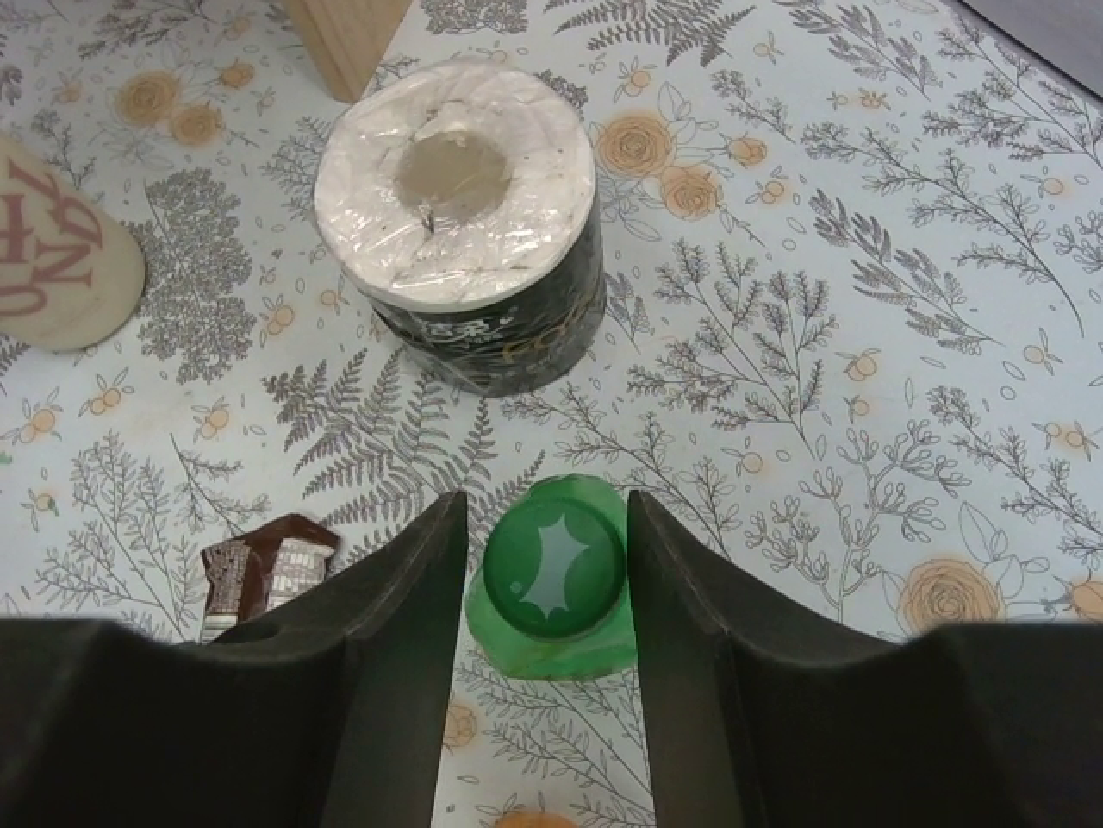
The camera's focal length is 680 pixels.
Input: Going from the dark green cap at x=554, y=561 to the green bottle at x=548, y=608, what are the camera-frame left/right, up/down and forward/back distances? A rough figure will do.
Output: left by 0 cm / down by 1 cm / back by 0 cm
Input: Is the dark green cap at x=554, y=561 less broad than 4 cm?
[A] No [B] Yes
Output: [B]
